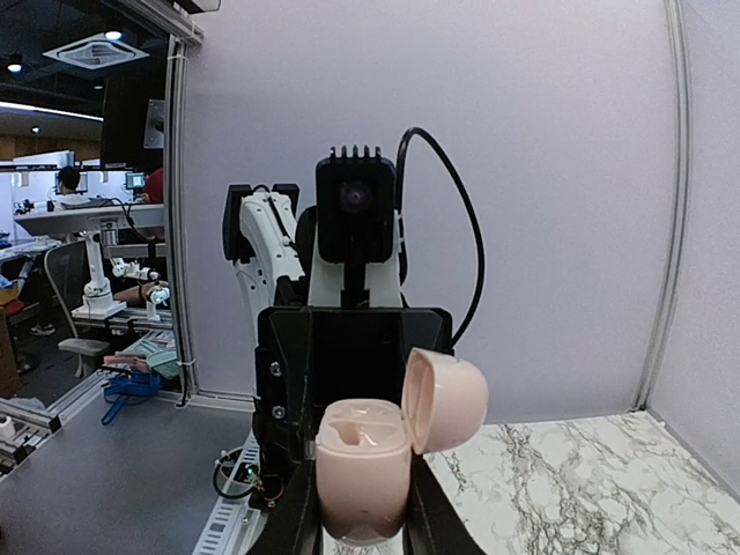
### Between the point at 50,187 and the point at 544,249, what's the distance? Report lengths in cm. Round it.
424cm.

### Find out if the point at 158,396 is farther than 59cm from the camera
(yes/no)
Yes.

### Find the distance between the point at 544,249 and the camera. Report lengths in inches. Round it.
28in.

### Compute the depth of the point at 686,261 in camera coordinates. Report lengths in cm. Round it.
65cm.

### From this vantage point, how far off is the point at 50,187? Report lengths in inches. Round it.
121in.

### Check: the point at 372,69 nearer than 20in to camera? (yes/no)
No.

